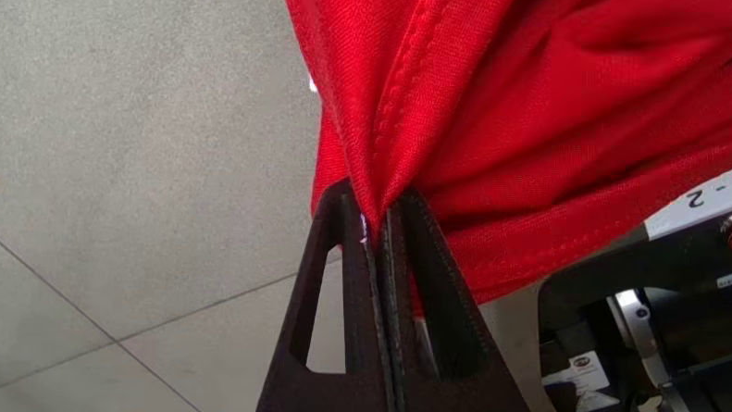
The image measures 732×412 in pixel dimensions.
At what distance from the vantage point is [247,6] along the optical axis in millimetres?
528

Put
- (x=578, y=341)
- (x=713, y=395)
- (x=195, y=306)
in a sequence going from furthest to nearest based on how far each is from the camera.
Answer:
(x=195, y=306), (x=578, y=341), (x=713, y=395)

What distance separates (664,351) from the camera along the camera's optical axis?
52.3 centimetres

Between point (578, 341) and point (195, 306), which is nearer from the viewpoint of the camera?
point (578, 341)

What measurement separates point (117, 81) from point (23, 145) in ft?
0.427

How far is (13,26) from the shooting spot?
1.682ft

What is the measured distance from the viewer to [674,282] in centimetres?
42.7

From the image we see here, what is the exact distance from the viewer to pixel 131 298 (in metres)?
0.738

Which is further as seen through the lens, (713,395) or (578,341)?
(578,341)

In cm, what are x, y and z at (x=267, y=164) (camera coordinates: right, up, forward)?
(-10.6, 4.4, 63.2)

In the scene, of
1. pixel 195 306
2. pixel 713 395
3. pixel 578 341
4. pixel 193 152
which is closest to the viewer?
pixel 713 395

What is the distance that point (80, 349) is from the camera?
0.789 metres

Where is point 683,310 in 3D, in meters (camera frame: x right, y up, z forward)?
(0.245, -0.082, 0.487)

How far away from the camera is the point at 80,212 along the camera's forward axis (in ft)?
2.120

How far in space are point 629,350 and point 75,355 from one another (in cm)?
68.6

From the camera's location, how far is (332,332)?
83.1cm

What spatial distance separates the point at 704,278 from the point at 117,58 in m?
0.510

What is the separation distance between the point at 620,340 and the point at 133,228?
0.506 m

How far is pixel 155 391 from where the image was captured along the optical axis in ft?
2.836

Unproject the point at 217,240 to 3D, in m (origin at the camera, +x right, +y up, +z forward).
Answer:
(-0.175, -0.040, 0.692)

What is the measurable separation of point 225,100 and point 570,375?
40.3 centimetres

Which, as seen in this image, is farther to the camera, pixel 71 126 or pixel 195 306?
pixel 195 306

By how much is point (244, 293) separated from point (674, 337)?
18.58 inches
